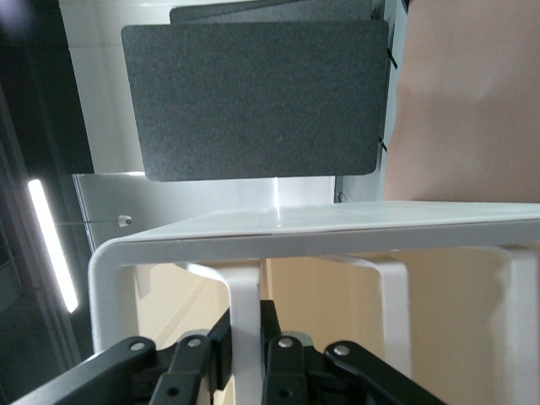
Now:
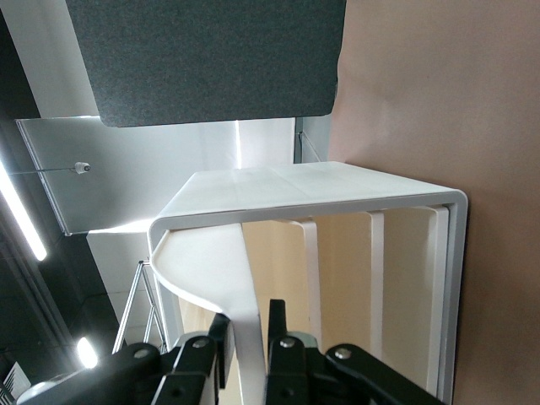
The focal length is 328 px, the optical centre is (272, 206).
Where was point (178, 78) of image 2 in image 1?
[221, 135]
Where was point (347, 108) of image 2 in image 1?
[410, 136]
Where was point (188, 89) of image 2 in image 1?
[230, 146]
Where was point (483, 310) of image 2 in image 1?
out of view
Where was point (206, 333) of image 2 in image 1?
on the gripper
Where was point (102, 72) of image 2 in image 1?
[151, 130]
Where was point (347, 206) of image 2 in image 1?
[465, 232]
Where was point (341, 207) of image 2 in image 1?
[453, 235]
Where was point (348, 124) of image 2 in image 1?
[411, 155]
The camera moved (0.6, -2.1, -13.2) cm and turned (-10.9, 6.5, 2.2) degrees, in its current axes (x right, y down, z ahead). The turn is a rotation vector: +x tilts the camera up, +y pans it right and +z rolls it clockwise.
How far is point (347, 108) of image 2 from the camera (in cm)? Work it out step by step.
In image 1: (410, 136)
Lens distortion: small
With the camera's turn undone = (410, 136) rotated by (10.9, -6.5, -2.2) degrees = (371, 67)
Parallax in y = 67 - 108 = -41 px
Pixels from centre = 67 - 206 = -139 px
Depth = (focal length × move down - pixels from centre × move ahead) / parallax = (328 × (-2.1) - (-139) × (-13.2)) / (-41) = (-688.8 - 1834.8) / (-41) = -2523.6 / (-41) = 61.6 cm
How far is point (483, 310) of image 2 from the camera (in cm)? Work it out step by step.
In image 1: out of view, so can't triangulate
Estimated depth ≈ 30.2 cm
